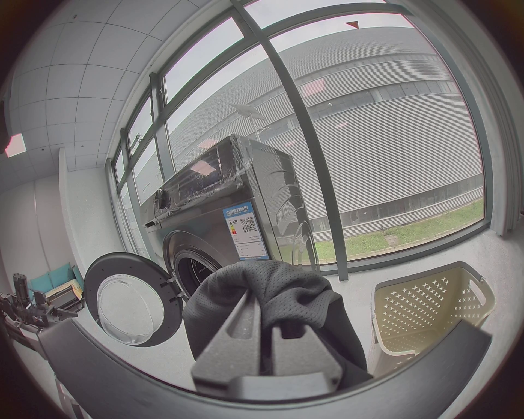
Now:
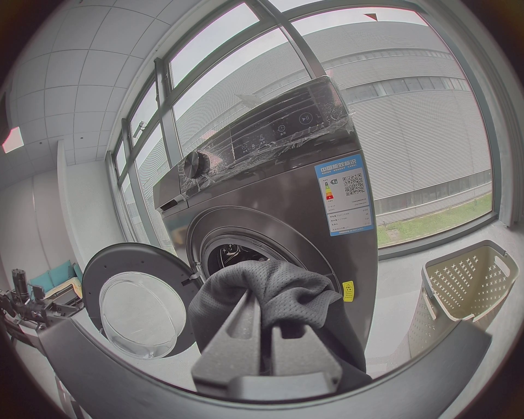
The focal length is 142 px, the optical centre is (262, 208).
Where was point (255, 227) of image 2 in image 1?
[199, 247]
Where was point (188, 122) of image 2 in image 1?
[181, 135]
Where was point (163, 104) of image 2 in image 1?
[157, 119]
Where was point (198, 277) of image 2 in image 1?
[174, 280]
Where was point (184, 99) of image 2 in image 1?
[176, 114]
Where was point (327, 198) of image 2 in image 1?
[232, 233]
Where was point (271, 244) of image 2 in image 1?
[211, 261]
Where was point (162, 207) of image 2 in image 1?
[146, 225]
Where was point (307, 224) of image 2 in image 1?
[226, 250]
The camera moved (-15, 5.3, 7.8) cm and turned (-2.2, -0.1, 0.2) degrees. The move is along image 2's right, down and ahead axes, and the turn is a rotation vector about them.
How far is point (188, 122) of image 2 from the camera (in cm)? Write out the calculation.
Same point in image 1: (181, 135)
Lens distortion: too large to triangulate
Depth ≈ 123.2 cm
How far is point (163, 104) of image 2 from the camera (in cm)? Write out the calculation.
Same point in image 1: (157, 119)
Lens distortion: too large to triangulate
Depth ≈ 120.8 cm
